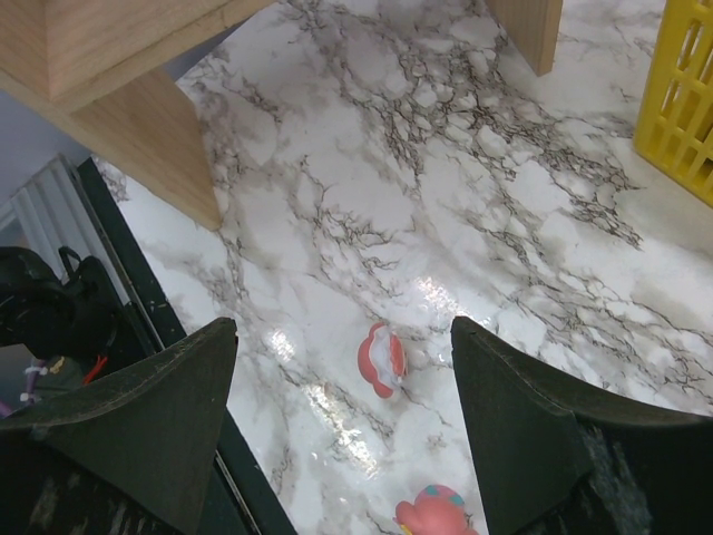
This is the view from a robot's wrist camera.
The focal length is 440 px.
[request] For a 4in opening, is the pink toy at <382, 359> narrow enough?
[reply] Yes.
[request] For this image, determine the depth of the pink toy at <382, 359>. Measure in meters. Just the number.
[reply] 0.337
